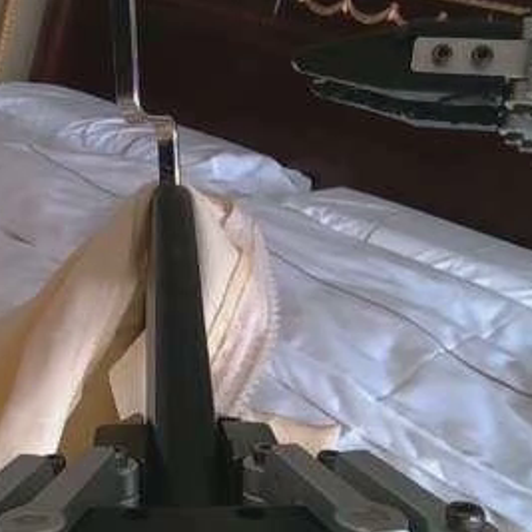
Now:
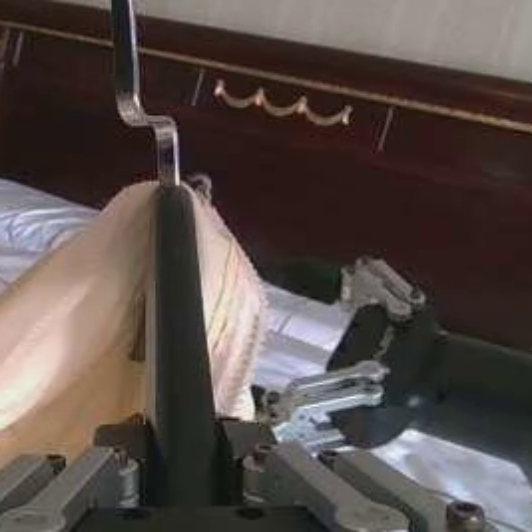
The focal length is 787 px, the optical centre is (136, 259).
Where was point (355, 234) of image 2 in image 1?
[443, 150]
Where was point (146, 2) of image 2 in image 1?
out of view
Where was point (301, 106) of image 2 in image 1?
[392, 13]
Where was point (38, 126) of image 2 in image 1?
[111, 35]
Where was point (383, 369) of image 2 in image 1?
moved
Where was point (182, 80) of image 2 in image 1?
out of view
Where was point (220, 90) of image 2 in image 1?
out of view
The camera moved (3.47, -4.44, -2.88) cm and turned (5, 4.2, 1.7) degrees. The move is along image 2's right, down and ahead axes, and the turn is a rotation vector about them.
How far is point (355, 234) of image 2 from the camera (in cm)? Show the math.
In image 1: (443, 150)
Lens distortion: small
Corrected for the turn = (443, 150) rotated by (-5, -4.2, -1.7) degrees = (374, 213)
Shift in y = 213 - 234 = -21 px
Pixels from centre = 213 - 259 = -46 px
Depth = (focal length × move down - pixels from centre × move ahead) / shift = (787 × (-4.44) - (-46) × (-2.88)) / (-21) = (-3494.28 - 132.48) / (-21) = -3626.76 / (-21) = 172.7 cm
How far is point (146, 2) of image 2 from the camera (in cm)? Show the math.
In image 1: out of view, so can't triangulate
Estimated depth ≈ 211.0 cm
